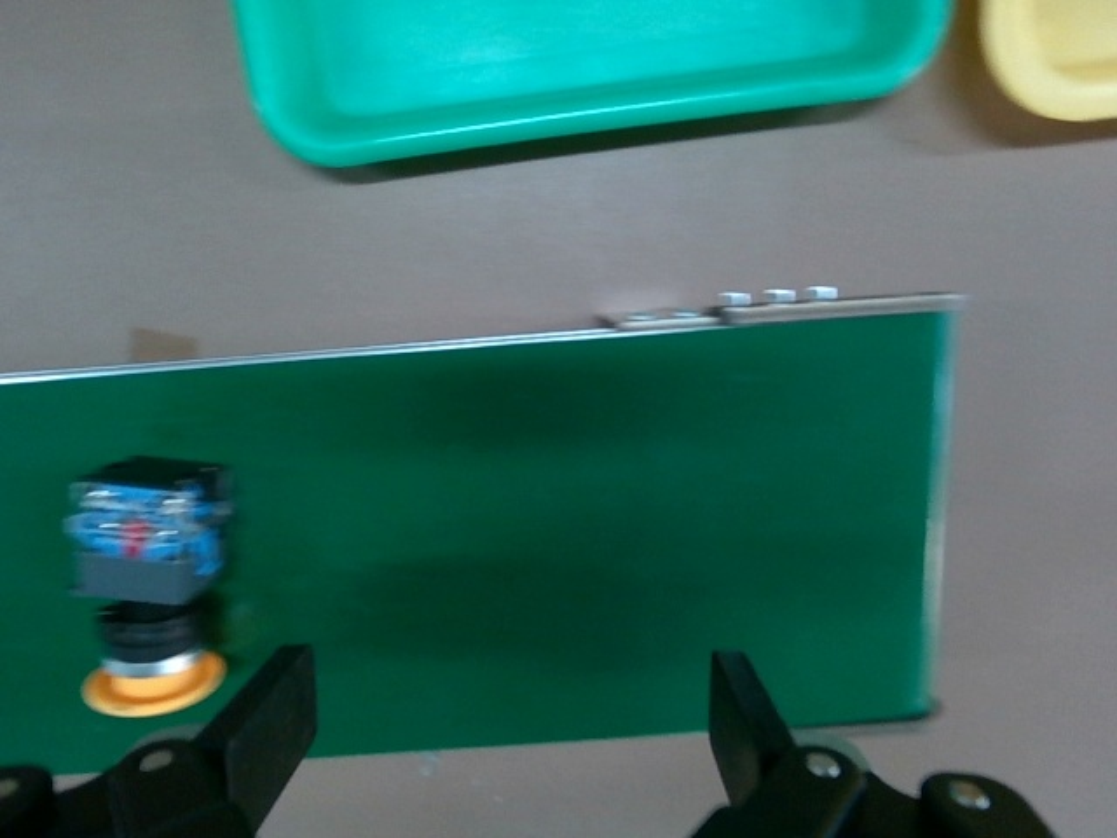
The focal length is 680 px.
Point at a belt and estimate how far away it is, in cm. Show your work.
Location: (576, 507)
Opposite edges: (466, 340), (492, 746)
Span in the image = sqrt((492 - 466)^2 + (746 - 340)^2) = 407 px
Actual span: about 14.7 cm
Depth = focal length * actual span / span in the image = 680 * 14.7 / 407 = 24.6 cm
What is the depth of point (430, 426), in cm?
22.3
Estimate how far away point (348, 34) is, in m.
0.261
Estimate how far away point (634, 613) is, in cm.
23.7
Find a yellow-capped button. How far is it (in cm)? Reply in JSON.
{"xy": [149, 585], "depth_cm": 21.4}
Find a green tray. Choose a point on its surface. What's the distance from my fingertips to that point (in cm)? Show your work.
Where the fingertips would meet: at (518, 668), depth: about 16.4 cm
Green tray: at (594, 88), depth: about 26.1 cm
Forward = object depth - fingertip depth = 26.1 - 16.4 = 9.7 cm
Right of the fingertips: about 2.3 cm
Down from the fingertips: about -18.9 cm
Straight-line distance = sqrt(forward^2 + right^2 + down^2) = sqrt(9.7^2 + 2.3^2 + (-18.9)^2) = 21.4 cm
